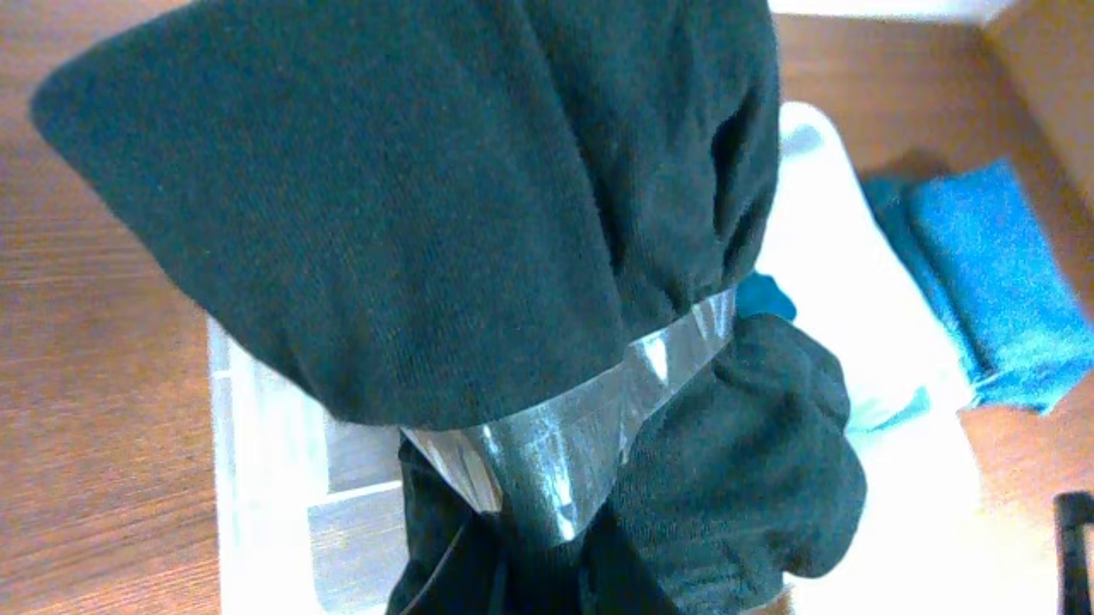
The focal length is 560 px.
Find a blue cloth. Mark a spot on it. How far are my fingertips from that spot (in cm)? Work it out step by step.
Where the fingertips would meet: at (543, 505), depth ≈ 9.5 cm
Blue cloth: at (954, 221), depth ≈ 52.4 cm
Forward = object depth − fingertip depth = 52.4 − 9.5 = 42.9 cm
Right of the fingertips ≈ 38.8 cm
Down from the fingertips ≈ -11.8 cm
Straight-line distance = √(forward² + right² + down²) = √(42.9² + 38.8² + (-11.8)²) = 59.0 cm
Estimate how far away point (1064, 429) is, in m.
0.559
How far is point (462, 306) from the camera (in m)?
0.074
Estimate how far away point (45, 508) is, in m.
0.292
